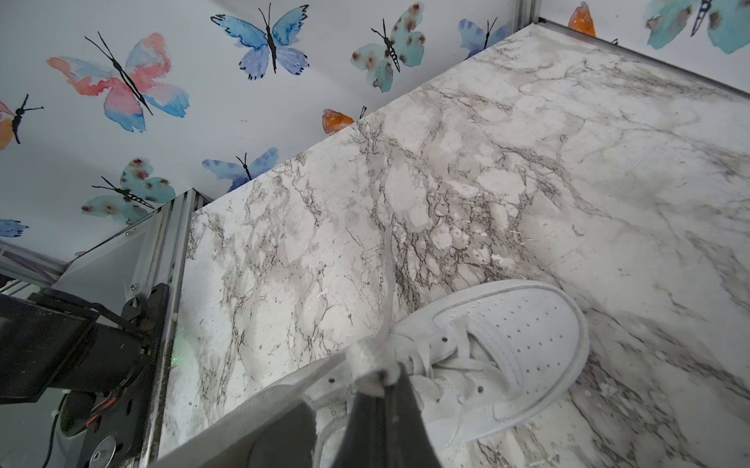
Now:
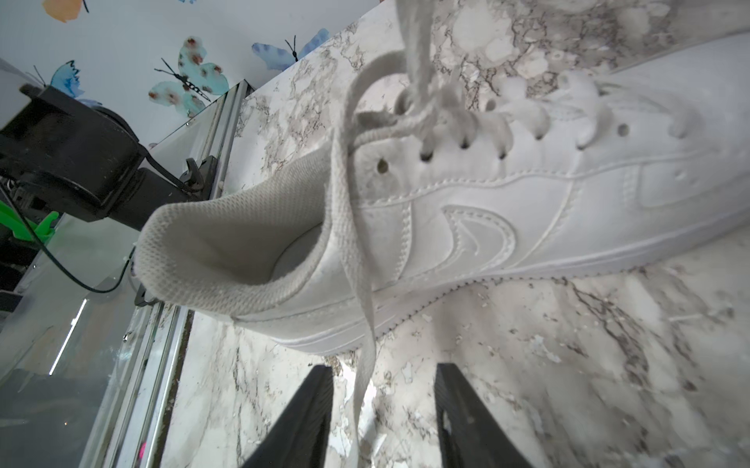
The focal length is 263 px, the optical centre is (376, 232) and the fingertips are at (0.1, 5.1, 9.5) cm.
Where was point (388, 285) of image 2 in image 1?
out of view
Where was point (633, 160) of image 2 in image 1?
[487, 403]
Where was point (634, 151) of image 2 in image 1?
[487, 399]
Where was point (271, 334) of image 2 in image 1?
out of view
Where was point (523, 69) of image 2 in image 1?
[436, 240]
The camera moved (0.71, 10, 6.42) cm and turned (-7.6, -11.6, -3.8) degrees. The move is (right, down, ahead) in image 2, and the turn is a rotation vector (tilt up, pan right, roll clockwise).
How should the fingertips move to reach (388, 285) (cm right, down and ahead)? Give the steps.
Match in image 1: out of view, so can't triangulate
Depth ≈ 10.4 cm
Right of the camera = (x − centre x) × depth ÷ focal length = (388 − 376) × 10.4 ÷ 263 = 0.5 cm
Down from the camera = (y − centre y) × depth ÷ focal length = (285 − 232) × 10.4 ÷ 263 = 2.1 cm
Offset = (right, down, depth) − fingertips = (0.5, 2.1, 10.4) − (0.1, 5.1, 9.5) = (0.4, -3.0, 0.9) cm
Would the fingertips close on that exact spot? no
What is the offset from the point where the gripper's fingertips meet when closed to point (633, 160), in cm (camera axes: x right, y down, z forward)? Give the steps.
Match in image 1: (487, 403)
Lens distortion: small, but non-square pixels can throw off triangulation
Depth ≈ 8.5 cm
Right of the camera = (x − centre x) × depth ÷ focal length = (633 − 376) × 8.5 ÷ 263 = 8.3 cm
Down from the camera = (y − centre y) × depth ÷ focal length = (160 − 232) × 8.5 ÷ 263 = -2.3 cm
Offset = (right, down, depth) − fingertips = (8.3, -2.3, 8.5) − (0.1, 5.1, 9.5) = (8.2, -7.4, -1.0) cm
Would the fingertips close on that exact spot? no
